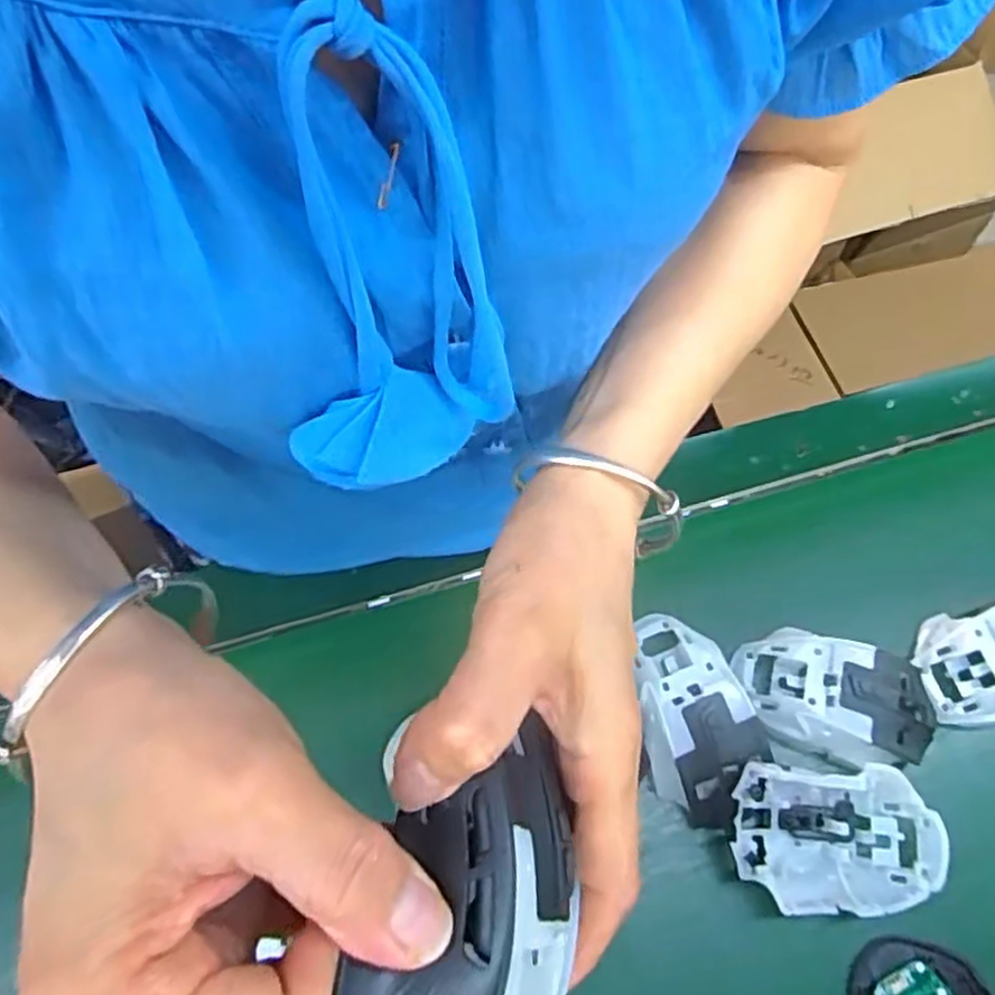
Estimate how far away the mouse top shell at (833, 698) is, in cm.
43.8
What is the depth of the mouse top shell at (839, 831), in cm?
40.2
